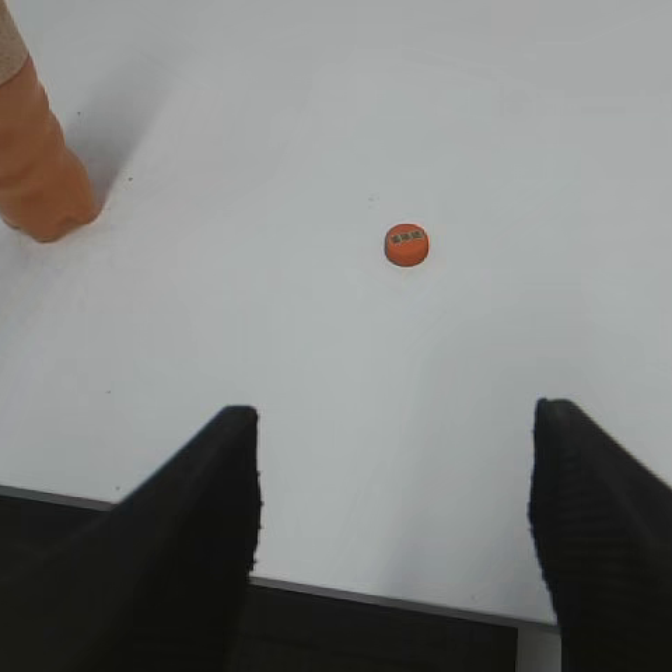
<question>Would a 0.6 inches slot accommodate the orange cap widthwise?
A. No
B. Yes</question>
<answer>A</answer>
